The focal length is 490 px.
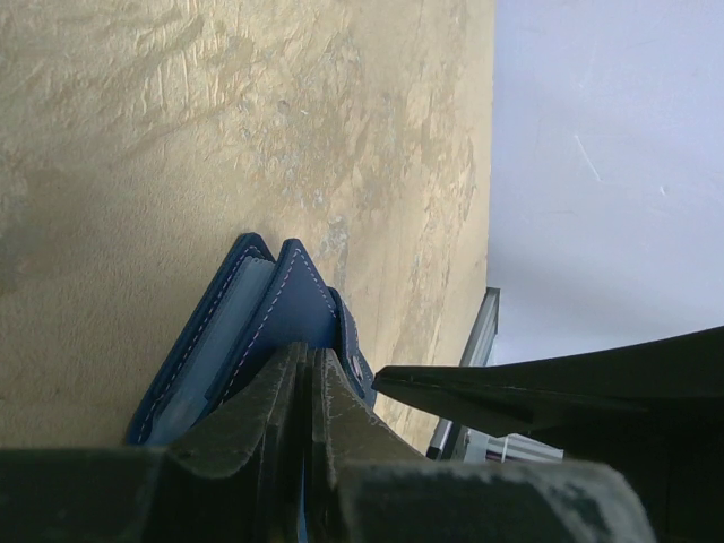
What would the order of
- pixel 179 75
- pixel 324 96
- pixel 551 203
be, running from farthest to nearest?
pixel 551 203 → pixel 324 96 → pixel 179 75

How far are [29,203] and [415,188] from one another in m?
0.24

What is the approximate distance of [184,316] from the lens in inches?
5.20

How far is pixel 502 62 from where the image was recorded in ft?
1.68

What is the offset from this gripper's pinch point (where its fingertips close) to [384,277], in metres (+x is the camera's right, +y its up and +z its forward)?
(0.029, 0.022, 0.130)

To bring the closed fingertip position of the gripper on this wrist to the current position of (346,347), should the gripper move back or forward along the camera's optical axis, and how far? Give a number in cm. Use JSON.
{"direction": "forward", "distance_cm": 2.4}

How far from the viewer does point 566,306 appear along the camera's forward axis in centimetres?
64.6

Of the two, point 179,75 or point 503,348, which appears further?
point 503,348

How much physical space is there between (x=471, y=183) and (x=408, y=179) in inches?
7.15

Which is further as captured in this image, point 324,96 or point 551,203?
point 551,203

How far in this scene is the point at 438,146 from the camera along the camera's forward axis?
34.0cm

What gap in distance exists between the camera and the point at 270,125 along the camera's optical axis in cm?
15.7

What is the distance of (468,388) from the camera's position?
0.524 feet

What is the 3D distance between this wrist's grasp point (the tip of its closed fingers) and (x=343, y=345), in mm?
25

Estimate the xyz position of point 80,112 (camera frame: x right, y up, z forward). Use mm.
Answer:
(-58, 33, 96)

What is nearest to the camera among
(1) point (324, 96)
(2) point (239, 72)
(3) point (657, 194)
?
(2) point (239, 72)

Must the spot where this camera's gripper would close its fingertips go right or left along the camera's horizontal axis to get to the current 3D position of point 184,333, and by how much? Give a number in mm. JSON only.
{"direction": "left", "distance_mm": 32}

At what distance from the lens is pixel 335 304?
17.2 cm

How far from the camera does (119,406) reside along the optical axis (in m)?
0.12

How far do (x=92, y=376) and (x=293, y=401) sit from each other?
0.152 feet

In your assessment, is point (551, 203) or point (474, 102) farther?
point (551, 203)

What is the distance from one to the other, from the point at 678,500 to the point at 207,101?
6.59 inches

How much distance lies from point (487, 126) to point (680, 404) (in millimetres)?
399

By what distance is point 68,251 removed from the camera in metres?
0.10

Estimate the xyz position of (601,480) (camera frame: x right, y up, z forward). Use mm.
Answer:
(16, -14, 34)

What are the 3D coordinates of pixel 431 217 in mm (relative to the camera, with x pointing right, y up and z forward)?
(49, 38, 349)

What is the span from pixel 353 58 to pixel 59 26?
135 millimetres
